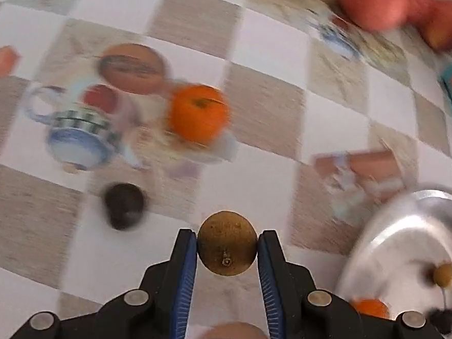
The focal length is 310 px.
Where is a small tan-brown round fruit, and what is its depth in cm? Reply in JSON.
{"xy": [227, 239], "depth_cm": 11.7}
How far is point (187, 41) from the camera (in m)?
0.227
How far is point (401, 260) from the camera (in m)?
0.223
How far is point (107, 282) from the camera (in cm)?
16.4
